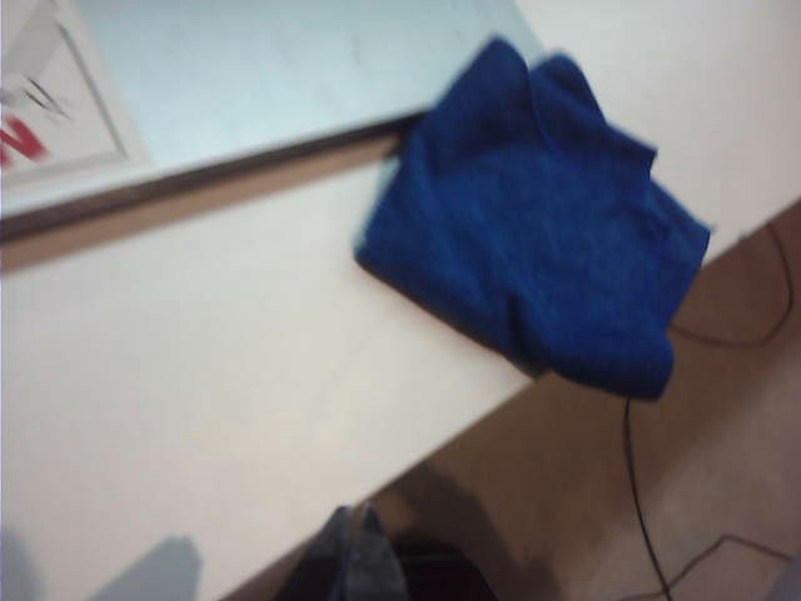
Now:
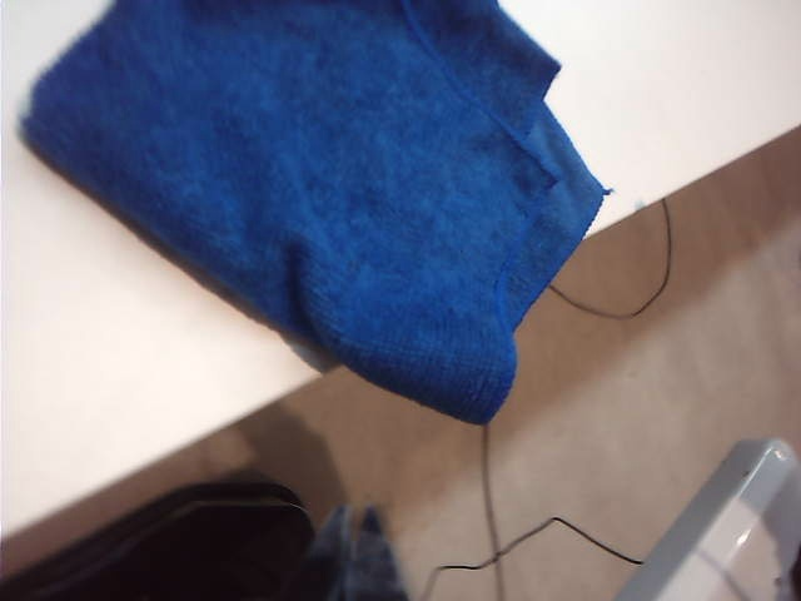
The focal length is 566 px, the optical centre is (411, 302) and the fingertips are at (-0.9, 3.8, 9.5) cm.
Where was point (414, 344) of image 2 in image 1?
[598, 348]
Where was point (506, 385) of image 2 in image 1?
[668, 368]
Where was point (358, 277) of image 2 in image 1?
[550, 311]
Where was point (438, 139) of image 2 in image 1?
[581, 217]
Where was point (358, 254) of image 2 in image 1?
[546, 298]
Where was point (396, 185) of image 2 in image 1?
[559, 252]
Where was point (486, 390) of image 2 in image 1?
[655, 372]
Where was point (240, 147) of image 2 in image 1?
[471, 244]
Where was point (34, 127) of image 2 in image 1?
[369, 253]
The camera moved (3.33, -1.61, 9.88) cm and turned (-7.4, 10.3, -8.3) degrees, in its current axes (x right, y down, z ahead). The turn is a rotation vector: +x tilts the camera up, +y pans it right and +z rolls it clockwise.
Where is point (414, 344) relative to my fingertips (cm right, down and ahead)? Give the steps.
Match in image 1: (598, 348)
Lens distortion: small
Corrected for the turn = (598, 348) rotated by (7.4, -10.3, 8.3) degrees = (487, 293)
Shift in x = 487 - 414 = 73 px
Pixels from centre = 487 - 411 = 76 px
Depth = (focal length * move right - pixels from centre * move ahead) / shift = (566 * 3.33 - 76 * 9.88) / 73 = (1884.78 - 750.88) / 73 = 1133.9 / 73 = 15.5 cm
Right of the camera = (x - centre x) * depth / focal length = (414 - 411) * 15.5 / 566 = 0.1 cm
Down from the camera = (y - centre y) * depth / focal length = (344 - 302) * 15.5 / 566 = 1.2 cm
From the fingertips = (right, down, depth) - fingertips = (0.1, 1.2, 15.5) - (-0.9, 3.8, 9.5) = (1.0, -2.6, 6.0) cm
Between the fingers? no
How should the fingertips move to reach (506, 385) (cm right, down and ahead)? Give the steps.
Match in image 1: (668, 368)
Lens distortion: small
Corrected for the turn = (668, 368) rotated by (7.4, -10.3, 8.3) degrees = (546, 320)
Shift in y = 320 - 385 = -65 px
Pixels from centre = 320 - 302 = 18 px
Depth = (focal length * move down - pixels from centre * move ahead) / shift = (566 * (-1.61) - 18 * 9.88) / (-65) = (-911.26 - 177.84) / (-65) = -1089.1 / (-65) = 16.8 cm
Right of the camera = (x - centre x) * depth / focal length = (506 - 411) * 16.8 / 566 = 2.8 cm
Down from the camera = (y - centre y) * depth / focal length = (385 - 302) * 16.8 / 566 = 2.5 cm
From the fingertips = (right, down, depth) - fingertips = (2.8, 2.5, 16.8) - (-0.9, 3.8, 9.5) = (3.7, -1.3, 7.3) cm
Between the fingers? no
